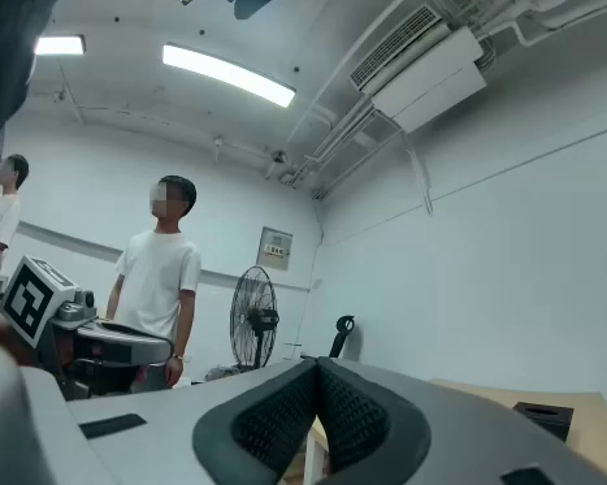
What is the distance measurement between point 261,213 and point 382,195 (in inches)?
62.29

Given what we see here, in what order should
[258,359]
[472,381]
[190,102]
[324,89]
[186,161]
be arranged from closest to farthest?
[472,381] < [258,359] < [324,89] < [190,102] < [186,161]

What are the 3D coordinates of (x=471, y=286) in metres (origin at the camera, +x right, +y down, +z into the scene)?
(1.099, 0.273, 1.005)

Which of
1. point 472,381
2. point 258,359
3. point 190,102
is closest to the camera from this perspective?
point 472,381

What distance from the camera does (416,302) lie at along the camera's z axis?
1345 millimetres

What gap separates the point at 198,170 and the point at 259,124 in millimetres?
985

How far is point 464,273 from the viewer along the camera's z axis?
42.10 inches

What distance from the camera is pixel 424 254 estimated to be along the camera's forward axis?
140.9cm

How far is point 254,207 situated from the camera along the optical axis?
104.99 inches

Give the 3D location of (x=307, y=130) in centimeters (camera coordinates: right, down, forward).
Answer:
(3.0, -140.4, 231.8)

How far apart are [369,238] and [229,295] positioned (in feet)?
5.811

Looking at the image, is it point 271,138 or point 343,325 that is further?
point 271,138

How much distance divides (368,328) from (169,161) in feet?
10.069

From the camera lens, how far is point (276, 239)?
2.699 m

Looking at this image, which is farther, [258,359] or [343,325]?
[343,325]

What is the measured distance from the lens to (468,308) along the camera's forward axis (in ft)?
3.194

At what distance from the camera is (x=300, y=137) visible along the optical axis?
2.417m

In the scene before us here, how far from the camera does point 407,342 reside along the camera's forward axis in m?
1.293

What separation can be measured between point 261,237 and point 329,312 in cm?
131.6

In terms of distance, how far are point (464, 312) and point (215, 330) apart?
8.016ft

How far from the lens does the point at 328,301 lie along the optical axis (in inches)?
93.77

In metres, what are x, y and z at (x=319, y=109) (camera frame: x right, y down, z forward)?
(0.146, -1.457, 1.957)

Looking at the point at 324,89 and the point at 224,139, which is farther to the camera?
the point at 224,139
